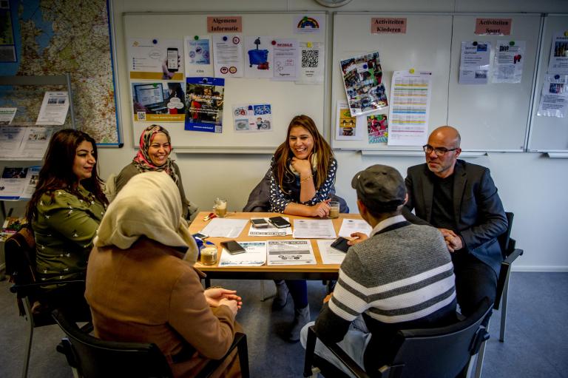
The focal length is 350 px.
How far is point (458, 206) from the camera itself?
6.84 ft

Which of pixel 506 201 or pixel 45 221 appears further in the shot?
pixel 506 201

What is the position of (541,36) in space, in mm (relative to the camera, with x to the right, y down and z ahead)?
(2132, -1264, 2893)

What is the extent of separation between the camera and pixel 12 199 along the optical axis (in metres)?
2.92

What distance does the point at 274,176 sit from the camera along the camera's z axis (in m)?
2.64

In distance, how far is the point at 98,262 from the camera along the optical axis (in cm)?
108

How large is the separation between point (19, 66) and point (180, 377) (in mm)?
3245

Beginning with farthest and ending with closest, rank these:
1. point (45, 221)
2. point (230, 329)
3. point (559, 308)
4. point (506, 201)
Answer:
point (506, 201)
point (559, 308)
point (45, 221)
point (230, 329)

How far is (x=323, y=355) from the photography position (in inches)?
56.3

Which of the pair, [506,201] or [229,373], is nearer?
[229,373]

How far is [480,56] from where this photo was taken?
9.61ft

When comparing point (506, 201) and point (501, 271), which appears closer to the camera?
point (501, 271)

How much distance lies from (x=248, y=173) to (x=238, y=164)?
0.12 meters

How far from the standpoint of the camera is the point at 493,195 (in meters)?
2.05

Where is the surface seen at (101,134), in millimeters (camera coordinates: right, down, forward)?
(-1665, -500, 3186)

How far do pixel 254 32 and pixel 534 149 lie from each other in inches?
104

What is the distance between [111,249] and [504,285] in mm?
2065

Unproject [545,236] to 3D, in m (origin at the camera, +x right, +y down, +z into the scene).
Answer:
(2.41, 0.44, 3.22)

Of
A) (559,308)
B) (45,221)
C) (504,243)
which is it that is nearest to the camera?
(45,221)

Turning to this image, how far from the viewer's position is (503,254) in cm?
209

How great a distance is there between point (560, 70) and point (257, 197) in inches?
109

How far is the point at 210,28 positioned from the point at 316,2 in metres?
0.92

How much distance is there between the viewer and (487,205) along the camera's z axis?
204 centimetres
